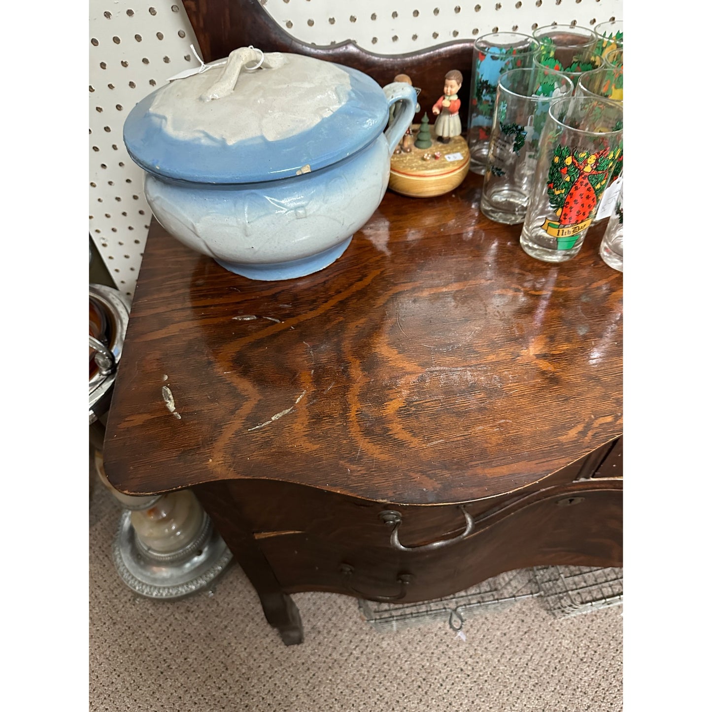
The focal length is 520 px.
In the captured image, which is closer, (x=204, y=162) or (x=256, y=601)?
(x=204, y=162)

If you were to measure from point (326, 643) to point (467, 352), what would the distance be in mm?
824

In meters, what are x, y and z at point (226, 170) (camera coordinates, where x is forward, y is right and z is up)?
(0.52, -0.13, 0.18)

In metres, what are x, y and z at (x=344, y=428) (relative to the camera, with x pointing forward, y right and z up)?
(0.53, -0.01, -0.07)

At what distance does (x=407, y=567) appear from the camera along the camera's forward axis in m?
0.81

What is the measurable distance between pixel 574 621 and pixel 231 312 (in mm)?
999

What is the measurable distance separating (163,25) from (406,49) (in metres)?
0.37

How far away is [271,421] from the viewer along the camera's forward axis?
0.54m

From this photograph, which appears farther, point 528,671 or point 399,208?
point 528,671

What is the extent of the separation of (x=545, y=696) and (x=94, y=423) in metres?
1.04

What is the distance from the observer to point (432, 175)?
2.45ft

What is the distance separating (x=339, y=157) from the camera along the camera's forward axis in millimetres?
539

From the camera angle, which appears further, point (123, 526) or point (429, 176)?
point (123, 526)

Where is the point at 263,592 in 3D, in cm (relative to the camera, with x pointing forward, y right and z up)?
(91, -16, -42)

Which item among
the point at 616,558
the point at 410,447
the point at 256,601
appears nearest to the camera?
the point at 410,447

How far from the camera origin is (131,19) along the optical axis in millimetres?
755

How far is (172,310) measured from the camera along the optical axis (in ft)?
2.14

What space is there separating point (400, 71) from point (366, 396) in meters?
0.55

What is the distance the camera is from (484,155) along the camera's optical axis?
0.84 metres

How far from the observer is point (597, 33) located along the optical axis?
2.53ft

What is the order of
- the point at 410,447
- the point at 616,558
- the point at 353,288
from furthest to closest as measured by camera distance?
the point at 616,558
the point at 353,288
the point at 410,447

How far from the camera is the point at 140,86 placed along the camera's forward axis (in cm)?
82

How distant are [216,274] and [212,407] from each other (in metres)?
0.22
